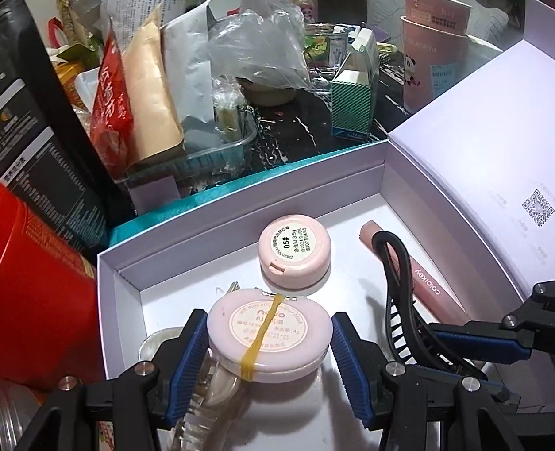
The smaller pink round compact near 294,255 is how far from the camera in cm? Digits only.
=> 17.2
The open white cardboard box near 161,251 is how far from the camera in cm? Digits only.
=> 17.3
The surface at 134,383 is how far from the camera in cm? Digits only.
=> 6.2
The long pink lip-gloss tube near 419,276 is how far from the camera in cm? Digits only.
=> 16.3
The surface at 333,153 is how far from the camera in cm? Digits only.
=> 24.8
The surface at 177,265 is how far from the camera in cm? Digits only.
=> 18.8
